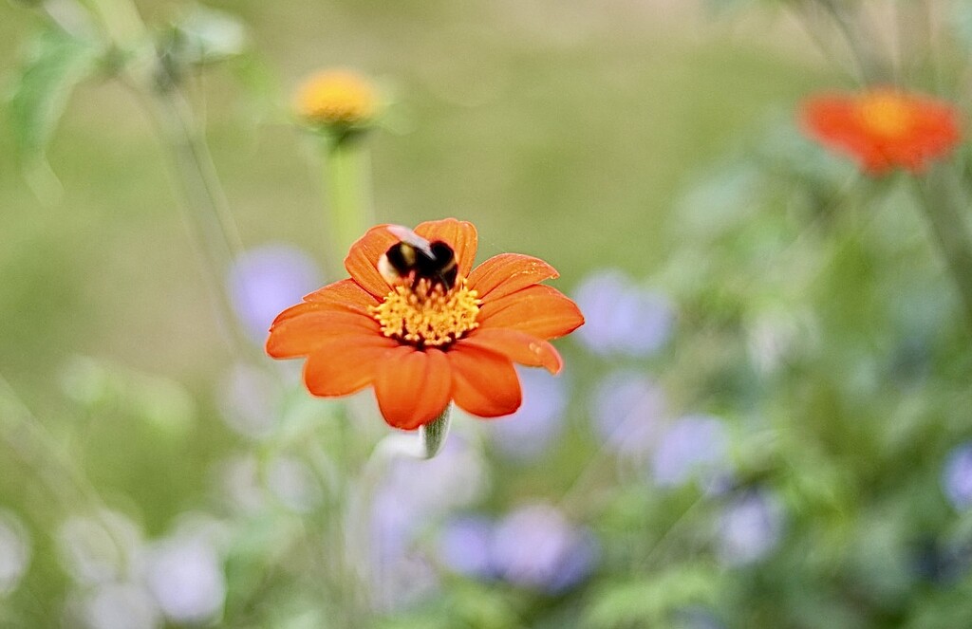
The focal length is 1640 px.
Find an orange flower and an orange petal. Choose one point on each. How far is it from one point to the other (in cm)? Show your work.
Orange flower: pixel (427, 329), depth ≈ 33.3 cm
Orange petal: pixel (317, 331), depth ≈ 32.4 cm
Gap across the image ≈ 2.1 cm
Depth gap = 33.3 - 32.4 = 0.9 cm
Straight-line distance = sqrt(gap across the image^2 + depth gap^2) = sqrt(2.1^2 + 0.9^2) = 2.3 cm
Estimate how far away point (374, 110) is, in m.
0.449
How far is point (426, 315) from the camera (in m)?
0.334
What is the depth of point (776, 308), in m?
0.465
